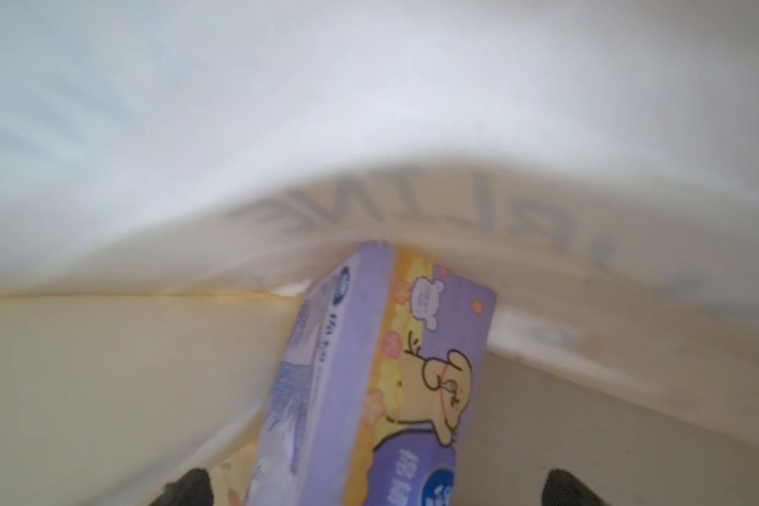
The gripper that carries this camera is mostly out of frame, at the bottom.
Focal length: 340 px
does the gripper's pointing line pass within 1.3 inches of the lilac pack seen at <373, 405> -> Yes
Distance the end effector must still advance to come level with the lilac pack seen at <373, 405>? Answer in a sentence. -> The forward offset of the lilac pack seen at <373, 405> from the gripper's fingertips along the gripper's axis is 0.012 metres.
